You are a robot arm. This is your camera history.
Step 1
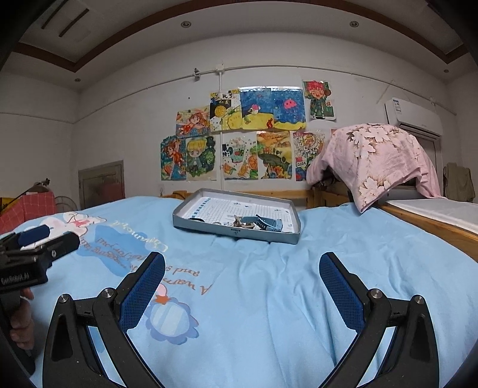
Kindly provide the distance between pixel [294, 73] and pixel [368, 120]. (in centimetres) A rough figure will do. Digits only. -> 74
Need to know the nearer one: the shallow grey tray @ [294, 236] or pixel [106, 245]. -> pixel [106, 245]
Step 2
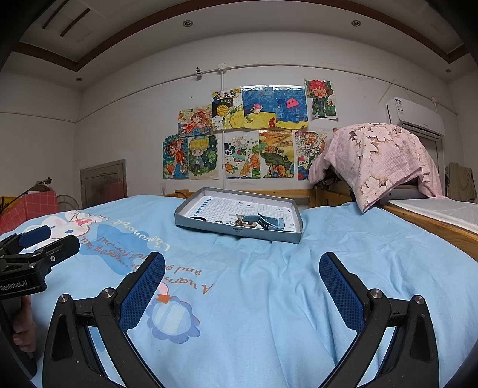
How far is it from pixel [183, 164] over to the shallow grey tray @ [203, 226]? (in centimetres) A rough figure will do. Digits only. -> 110
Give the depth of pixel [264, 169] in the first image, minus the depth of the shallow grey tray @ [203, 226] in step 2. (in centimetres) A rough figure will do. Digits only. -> 88
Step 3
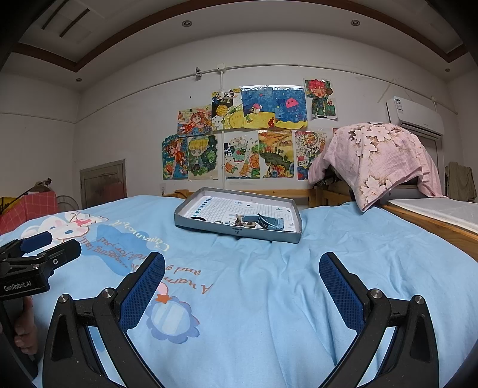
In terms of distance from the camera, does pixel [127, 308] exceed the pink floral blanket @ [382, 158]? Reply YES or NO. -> NO
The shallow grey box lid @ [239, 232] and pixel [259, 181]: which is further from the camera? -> pixel [259, 181]
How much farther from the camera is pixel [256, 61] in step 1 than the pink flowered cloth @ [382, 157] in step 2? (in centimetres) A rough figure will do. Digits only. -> 74
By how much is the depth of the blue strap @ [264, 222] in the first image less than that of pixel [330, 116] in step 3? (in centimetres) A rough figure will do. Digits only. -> 75
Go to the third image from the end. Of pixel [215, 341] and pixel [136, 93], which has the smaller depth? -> pixel [215, 341]
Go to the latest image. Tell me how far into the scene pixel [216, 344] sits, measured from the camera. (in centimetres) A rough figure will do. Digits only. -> 14
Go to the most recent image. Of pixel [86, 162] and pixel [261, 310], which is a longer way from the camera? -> pixel [86, 162]
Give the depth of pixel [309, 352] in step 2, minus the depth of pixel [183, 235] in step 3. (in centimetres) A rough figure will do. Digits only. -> -34
